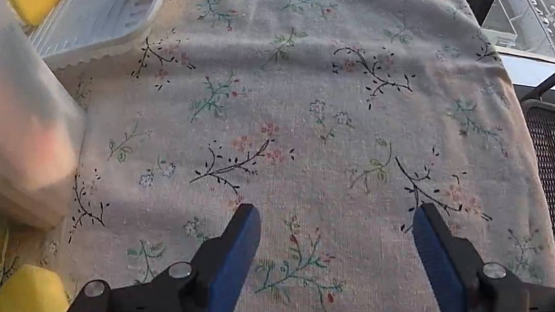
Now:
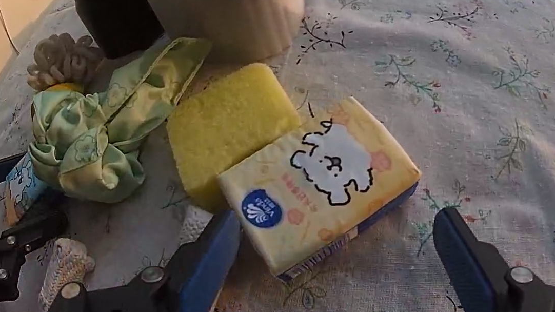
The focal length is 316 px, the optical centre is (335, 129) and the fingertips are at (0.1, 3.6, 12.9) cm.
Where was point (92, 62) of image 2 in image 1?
out of view
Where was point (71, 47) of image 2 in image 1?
out of view
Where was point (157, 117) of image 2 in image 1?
out of view
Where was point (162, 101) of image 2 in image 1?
out of view
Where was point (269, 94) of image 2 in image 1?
[36, 306]
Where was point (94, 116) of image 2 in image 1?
out of view
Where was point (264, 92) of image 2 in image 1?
[34, 304]
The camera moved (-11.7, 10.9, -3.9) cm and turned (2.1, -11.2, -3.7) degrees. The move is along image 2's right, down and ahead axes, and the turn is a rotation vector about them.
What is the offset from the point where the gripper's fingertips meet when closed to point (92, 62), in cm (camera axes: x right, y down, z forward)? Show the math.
Same point in image 1: out of view, so can't triangulate
Depth by eye ≈ 20.3 cm
Right of the camera ≈ -20.6 cm
Down from the camera ≈ -5.7 cm
Offset = (right, down, depth) - fingertips = (-20.6, -5.7, 20.3) - (0.1, 3.6, 12.9) = (-20.7, -9.3, 7.4) cm
Between the fingers? no
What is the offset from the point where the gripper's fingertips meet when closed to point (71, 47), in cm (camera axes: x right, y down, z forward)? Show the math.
Same point in image 1: out of view, so can't triangulate
Depth by eye ≈ 18.4 cm
Right of the camera ≈ -21.7 cm
Down from the camera ≈ -6.8 cm
Offset = (right, down, depth) - fingertips = (-21.7, -6.8, 18.4) - (0.1, 3.6, 12.9) = (-21.8, -10.4, 5.5) cm
Between the fingers? no
